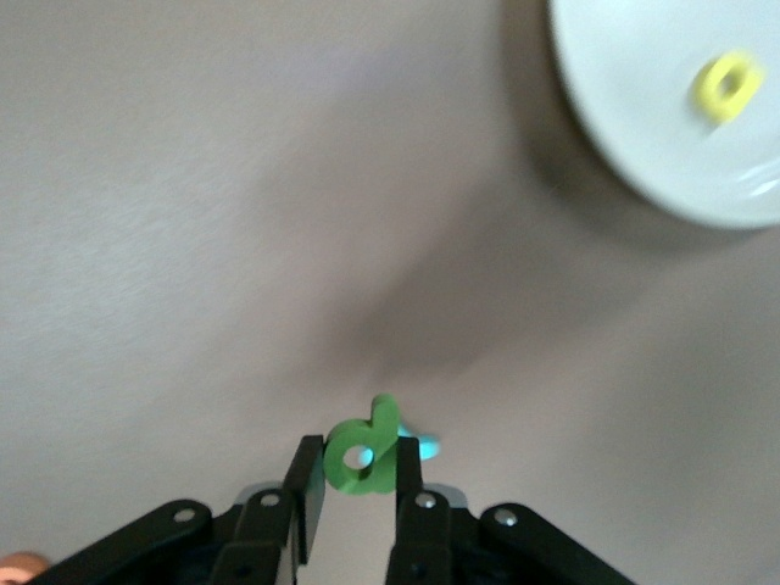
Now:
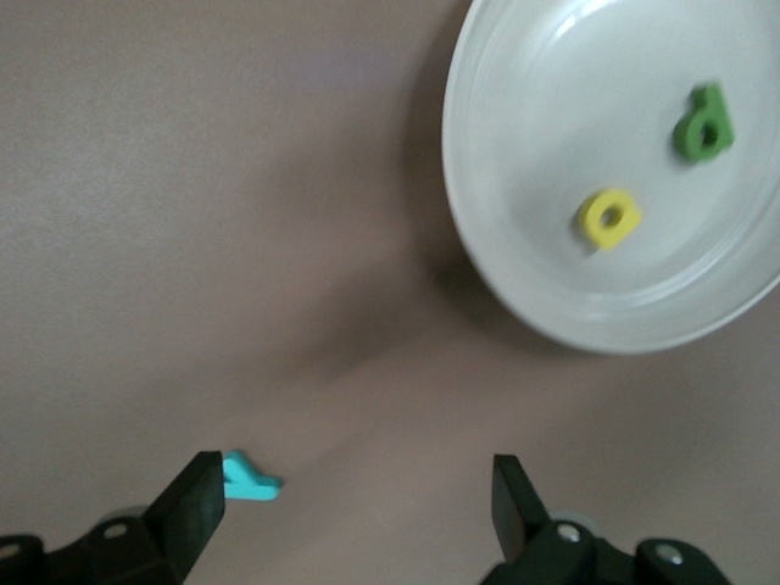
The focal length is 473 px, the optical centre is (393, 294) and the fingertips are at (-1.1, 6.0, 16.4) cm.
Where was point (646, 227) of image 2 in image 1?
[768, 88]
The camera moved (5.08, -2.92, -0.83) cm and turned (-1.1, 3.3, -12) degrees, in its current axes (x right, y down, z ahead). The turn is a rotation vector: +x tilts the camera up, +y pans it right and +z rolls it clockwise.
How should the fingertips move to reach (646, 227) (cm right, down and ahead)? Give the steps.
Same point in image 1: (768, 88)
Lens distortion: small
Without the rotation = (768, 88) rotated by (1.1, -3.3, 12) degrees = (762, 164)
Parallax in x = 762 - 646 = 116 px
Pixels from centre = 762 - 393 = 369 px
Depth = (focal length × move right - pixels from centre × move ahead) / parallax = (473 × 5.08 - 369 × (-0.83)) / 116 = (2402.84 - (-306.27)) / 116 = 2709.11 / 116 = 23.4 cm
Right of the camera ≈ 12.7 cm
Down from the camera ≈ -3.4 cm
From the fingertips = (right, down, depth) - fingertips = (12.7, -3.4, 23.4) - (-1.1, 6.0, 16.4) = (13.8, -9.4, 7.0) cm
Between the fingers? no
